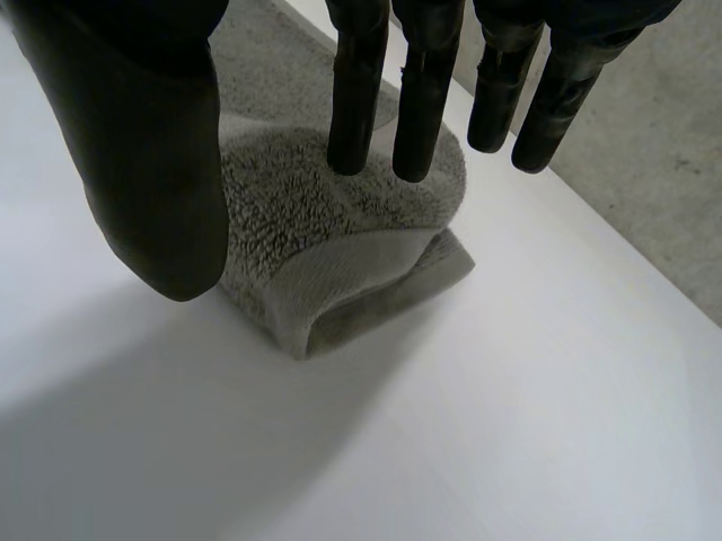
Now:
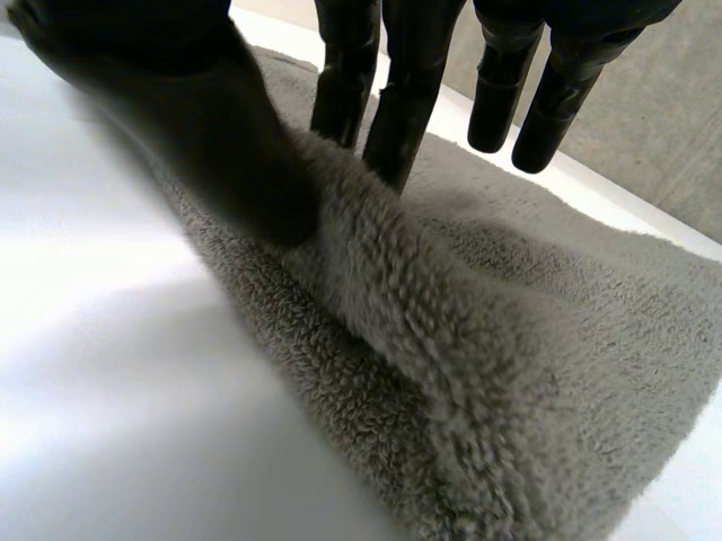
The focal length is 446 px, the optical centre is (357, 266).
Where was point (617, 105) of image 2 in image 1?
out of view
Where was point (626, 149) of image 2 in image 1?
out of view
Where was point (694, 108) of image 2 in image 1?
out of view
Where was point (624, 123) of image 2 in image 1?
out of view
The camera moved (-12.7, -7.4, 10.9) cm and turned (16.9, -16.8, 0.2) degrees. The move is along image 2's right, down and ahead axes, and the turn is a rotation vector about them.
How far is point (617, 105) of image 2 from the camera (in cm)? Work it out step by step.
Match in image 1: out of view, so can't triangulate
Depth by eye ≈ 61.3 cm
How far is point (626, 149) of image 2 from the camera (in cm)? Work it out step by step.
Match in image 1: out of view, so can't triangulate
Depth by eye ≈ 61.0 cm
